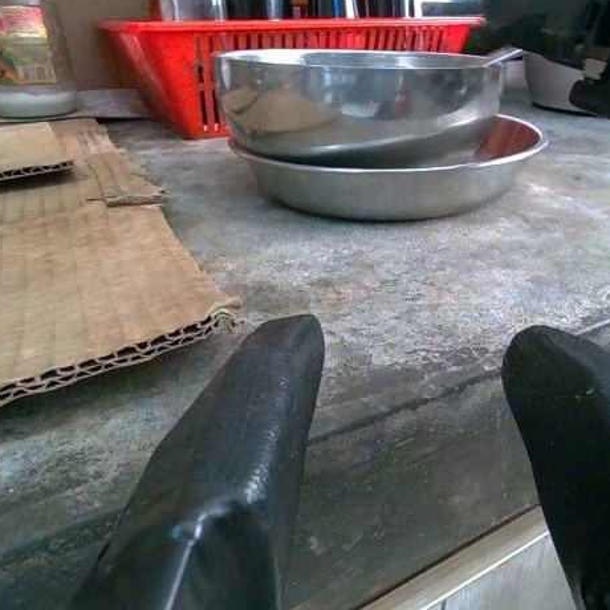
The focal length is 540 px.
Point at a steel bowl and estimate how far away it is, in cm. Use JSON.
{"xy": [296, 105], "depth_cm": 22.3}
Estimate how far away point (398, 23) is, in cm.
44.0
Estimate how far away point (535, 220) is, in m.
0.25
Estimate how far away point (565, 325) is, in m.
0.17
